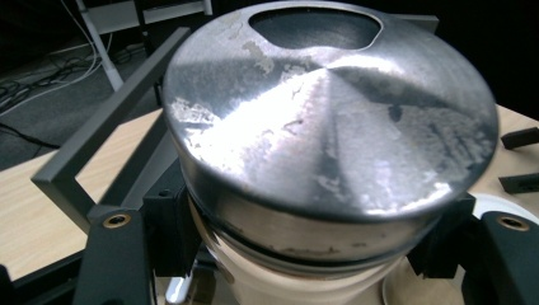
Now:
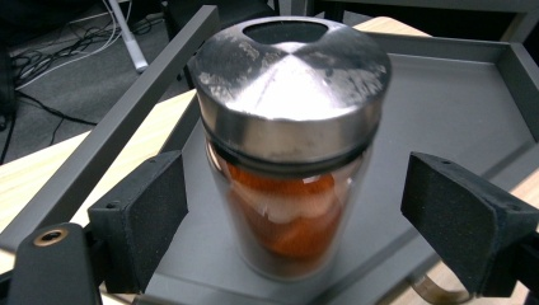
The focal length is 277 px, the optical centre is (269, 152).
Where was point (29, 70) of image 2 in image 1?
[6, 100]
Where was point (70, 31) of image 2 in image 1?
[50, 61]
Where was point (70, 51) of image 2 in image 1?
[49, 81]
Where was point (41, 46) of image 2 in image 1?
[19, 76]
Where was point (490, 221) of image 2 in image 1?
on the gripper
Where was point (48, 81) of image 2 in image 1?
[26, 110]
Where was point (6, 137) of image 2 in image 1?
out of view
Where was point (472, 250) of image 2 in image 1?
on the gripper
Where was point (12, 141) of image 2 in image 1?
out of view
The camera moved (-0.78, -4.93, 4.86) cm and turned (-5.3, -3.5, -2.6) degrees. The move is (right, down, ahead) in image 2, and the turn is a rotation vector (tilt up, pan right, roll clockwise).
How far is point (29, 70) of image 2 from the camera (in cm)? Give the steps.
Same point in image 1: (6, 100)
Lens distortion: small
Corrected for the turn = (6, 100) rotated by (5.3, 3.5, 2.6) degrees = (34, 65)
Disparity in x = 34 − 29 = 5 px, too small to triangulate
Depth by eye ≈ 209.1 cm
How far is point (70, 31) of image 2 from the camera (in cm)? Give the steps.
Same point in image 1: (50, 61)
Lens distortion: small
Corrected for the turn = (50, 61) rotated by (5.3, 3.5, 2.6) degrees = (74, 27)
Disparity in x = 74 − 70 = 4 px, too small to triangulate
Depth by eye ≈ 249.2 cm
